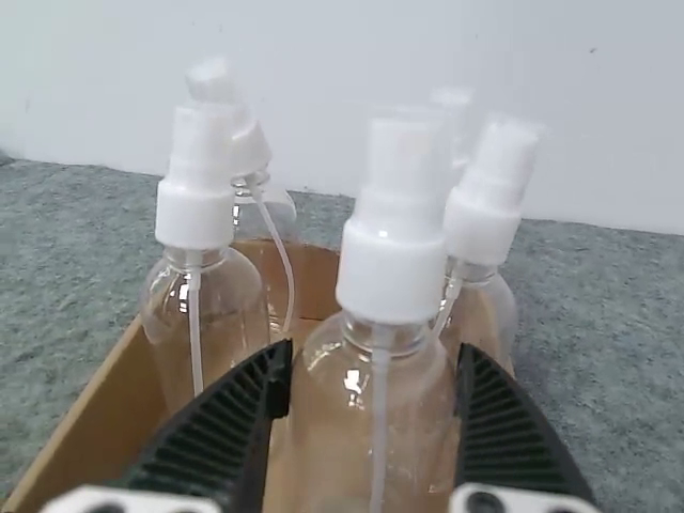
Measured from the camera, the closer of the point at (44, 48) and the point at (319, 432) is the point at (319, 432).
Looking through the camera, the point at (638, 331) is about 10.5 inches away.
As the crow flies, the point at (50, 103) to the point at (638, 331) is 18.1 inches.
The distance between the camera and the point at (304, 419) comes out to 4.6 inches.
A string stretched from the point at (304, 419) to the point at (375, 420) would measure 0.7 inches.
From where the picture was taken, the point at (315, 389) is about 4.5 inches away.
